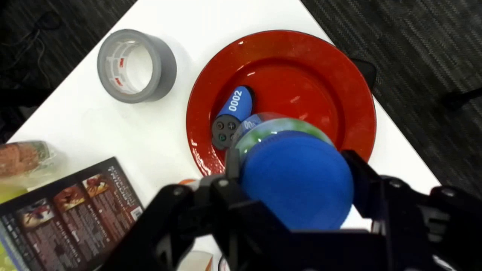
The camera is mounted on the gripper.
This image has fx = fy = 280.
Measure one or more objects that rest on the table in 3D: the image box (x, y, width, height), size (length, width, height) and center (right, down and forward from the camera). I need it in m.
gray tape roll: [97, 29, 80, 74], [0.103, 0.096, 0.048], [-0.147, -0.098, 0.407] m

